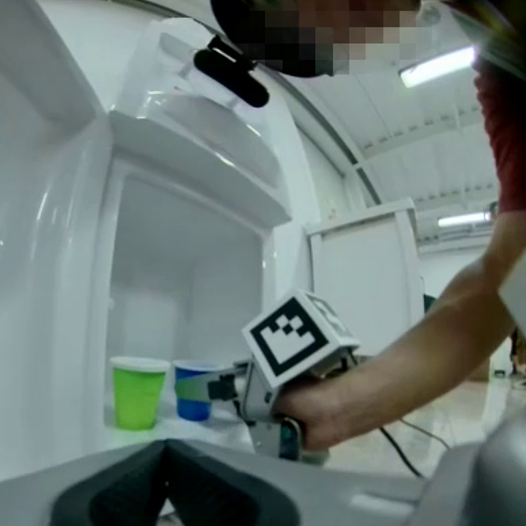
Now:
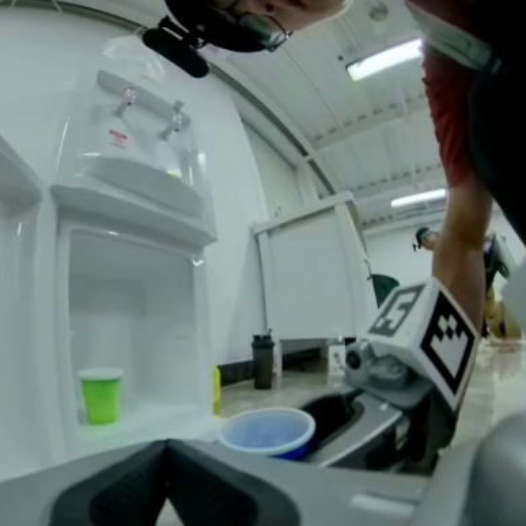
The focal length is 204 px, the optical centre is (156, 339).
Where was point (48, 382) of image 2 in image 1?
[71, 362]
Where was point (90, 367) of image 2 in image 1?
[125, 354]
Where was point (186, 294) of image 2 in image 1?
[253, 278]
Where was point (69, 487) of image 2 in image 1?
on the gripper
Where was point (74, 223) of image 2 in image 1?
[130, 165]
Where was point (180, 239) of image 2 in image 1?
[249, 212]
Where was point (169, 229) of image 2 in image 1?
[242, 193]
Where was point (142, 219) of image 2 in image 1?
[214, 174]
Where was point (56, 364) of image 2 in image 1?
[86, 338]
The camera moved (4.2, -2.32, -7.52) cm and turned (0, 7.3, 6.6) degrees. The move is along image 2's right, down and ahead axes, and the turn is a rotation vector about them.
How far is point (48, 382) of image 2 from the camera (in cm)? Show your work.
Same point in image 1: (71, 362)
Lens distortion: too large to triangulate
Depth ≈ 20.6 cm
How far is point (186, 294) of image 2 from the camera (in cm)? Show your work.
Same point in image 1: (253, 278)
Lens distortion: too large to triangulate
Depth ≈ 38.6 cm
